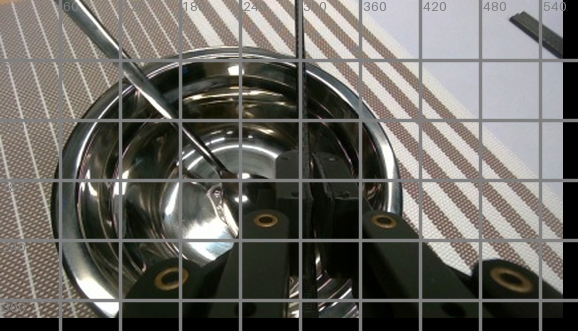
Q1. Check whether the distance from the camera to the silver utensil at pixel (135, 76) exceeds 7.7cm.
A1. Yes.

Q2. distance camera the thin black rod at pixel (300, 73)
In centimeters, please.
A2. ~12.9cm.

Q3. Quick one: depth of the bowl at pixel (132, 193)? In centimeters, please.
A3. ~13.5cm.

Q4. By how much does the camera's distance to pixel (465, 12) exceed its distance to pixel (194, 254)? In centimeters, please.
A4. ~14.6cm.

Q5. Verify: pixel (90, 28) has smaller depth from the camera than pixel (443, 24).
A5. Yes.

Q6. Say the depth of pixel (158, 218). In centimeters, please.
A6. ~14.5cm.

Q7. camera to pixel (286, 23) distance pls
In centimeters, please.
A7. ~24.6cm.

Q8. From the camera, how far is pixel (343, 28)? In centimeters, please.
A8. ~25.2cm.

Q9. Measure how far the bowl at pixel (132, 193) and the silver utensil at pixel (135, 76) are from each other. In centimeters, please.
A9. ~5.4cm.

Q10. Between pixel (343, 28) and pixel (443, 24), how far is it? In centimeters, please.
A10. ~10.6cm.

